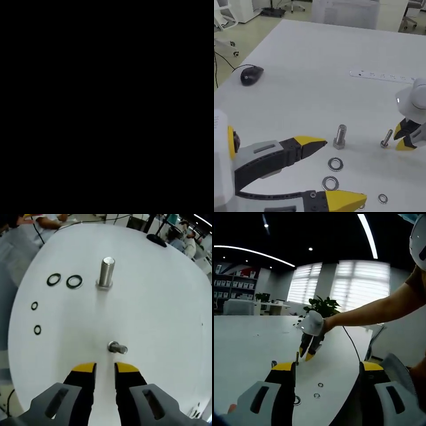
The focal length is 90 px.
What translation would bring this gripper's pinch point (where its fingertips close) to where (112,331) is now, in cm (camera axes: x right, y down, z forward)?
(1.3, -4.5, 3.2)

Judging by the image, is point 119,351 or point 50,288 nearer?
point 119,351

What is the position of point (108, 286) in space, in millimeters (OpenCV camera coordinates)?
(5, -62, 164)

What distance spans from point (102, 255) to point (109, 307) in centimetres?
14.6

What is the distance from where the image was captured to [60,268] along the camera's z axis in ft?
0.571

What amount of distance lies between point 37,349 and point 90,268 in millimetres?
197

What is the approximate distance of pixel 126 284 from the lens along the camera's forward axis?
0.599 ft

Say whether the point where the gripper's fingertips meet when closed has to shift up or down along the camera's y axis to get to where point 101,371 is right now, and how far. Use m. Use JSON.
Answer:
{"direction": "down", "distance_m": 0.021}

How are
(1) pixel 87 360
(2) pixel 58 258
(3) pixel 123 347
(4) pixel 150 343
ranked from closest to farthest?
(3) pixel 123 347
(1) pixel 87 360
(4) pixel 150 343
(2) pixel 58 258

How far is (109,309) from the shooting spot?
6.48 inches

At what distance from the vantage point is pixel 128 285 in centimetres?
18.3

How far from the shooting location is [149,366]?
0.493 ft

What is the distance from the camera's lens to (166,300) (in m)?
0.191

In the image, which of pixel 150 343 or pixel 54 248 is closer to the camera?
pixel 150 343

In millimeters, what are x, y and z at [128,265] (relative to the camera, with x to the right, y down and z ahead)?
(57, -133, 199)

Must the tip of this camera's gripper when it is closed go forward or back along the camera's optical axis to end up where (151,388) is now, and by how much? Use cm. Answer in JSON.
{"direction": "back", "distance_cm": 7.4}

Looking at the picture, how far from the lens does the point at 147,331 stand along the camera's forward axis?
0.165 meters

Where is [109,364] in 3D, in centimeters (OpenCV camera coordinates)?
(0.6, 7.3, 14.3)

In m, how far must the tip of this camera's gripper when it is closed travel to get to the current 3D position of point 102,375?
0.030

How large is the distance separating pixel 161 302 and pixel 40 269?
0.301m

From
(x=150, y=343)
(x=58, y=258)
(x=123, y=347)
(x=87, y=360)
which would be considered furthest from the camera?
(x=58, y=258)

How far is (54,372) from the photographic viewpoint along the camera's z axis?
0.413 feet

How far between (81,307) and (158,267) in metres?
0.252

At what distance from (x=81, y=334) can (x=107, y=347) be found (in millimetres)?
48

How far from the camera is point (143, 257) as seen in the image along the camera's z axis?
21.9cm

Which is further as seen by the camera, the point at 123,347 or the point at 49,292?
the point at 49,292
